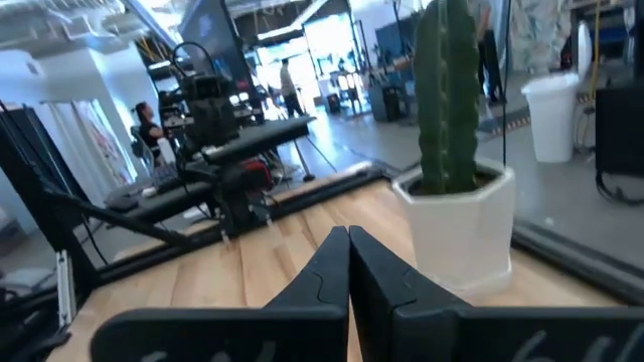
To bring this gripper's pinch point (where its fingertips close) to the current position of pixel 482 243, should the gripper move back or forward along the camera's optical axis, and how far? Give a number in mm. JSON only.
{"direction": "forward", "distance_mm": 271}

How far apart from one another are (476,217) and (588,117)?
3.132 meters

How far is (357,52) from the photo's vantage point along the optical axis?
5.718m

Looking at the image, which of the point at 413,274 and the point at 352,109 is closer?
the point at 413,274

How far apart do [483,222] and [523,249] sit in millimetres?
150

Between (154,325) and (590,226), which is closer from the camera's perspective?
(154,325)

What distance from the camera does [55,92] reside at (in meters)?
5.033

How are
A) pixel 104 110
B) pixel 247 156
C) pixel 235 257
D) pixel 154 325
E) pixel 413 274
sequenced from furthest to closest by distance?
1. pixel 104 110
2. pixel 247 156
3. pixel 235 257
4. pixel 413 274
5. pixel 154 325

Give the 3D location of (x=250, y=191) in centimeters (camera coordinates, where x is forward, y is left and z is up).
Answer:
(79.1, 16.5, -1.8)

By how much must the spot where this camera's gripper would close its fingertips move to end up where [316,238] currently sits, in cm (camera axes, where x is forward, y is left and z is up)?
(55.0, 1.4, -9.2)

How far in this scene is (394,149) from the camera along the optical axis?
4109mm

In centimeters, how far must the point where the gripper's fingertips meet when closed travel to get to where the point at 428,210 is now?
29.2

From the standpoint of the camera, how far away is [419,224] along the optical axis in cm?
39.7

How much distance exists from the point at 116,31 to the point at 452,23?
254.88 inches

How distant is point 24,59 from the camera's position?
4.823 metres

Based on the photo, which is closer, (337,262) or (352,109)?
(337,262)

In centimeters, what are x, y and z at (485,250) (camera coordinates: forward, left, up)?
(38.5, -19.8, -7.9)

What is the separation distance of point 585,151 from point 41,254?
520.4cm

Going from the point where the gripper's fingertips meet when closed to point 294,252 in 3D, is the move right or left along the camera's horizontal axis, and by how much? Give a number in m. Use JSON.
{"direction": "left", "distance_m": 0.057}

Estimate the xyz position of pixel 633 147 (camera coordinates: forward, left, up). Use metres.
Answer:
(2.036, -1.987, 0.232)

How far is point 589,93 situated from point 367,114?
3.648 metres

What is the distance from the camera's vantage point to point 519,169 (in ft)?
9.012

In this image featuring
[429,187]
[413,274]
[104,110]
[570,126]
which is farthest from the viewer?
[104,110]

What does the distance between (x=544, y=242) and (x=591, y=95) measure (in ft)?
10.207

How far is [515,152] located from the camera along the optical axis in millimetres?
3100

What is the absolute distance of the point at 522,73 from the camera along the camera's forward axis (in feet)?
19.194

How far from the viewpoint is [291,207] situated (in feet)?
2.682
